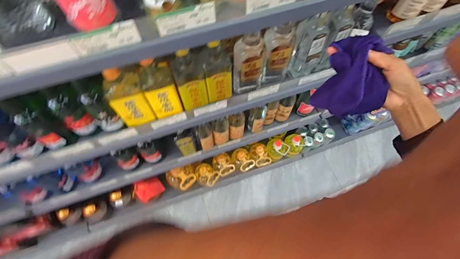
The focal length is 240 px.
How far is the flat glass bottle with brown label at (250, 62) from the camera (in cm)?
62.2
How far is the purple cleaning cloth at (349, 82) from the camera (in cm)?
39.7
